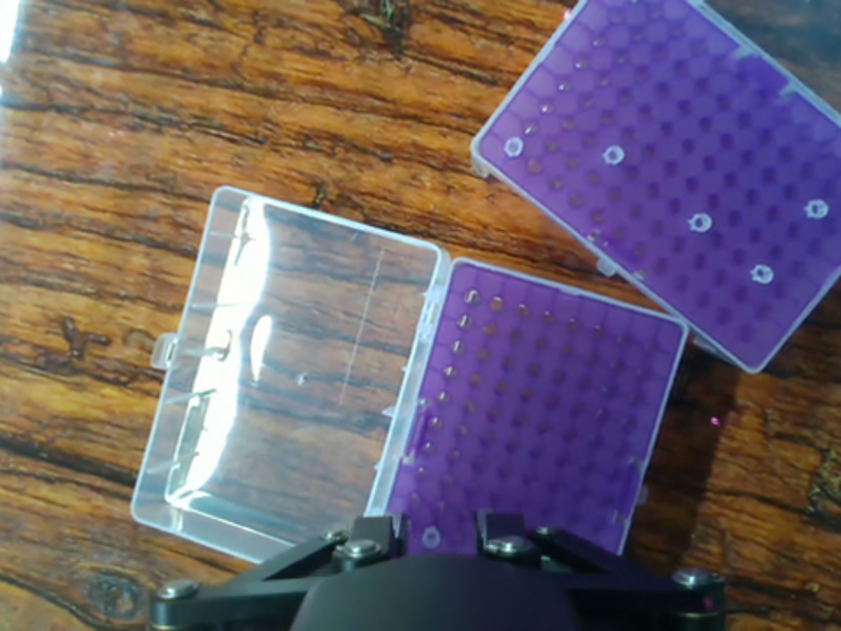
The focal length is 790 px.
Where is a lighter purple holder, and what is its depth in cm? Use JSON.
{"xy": [724, 190], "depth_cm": 25.9}
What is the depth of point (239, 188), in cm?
30.1
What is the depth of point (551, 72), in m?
0.257
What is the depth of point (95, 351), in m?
0.304
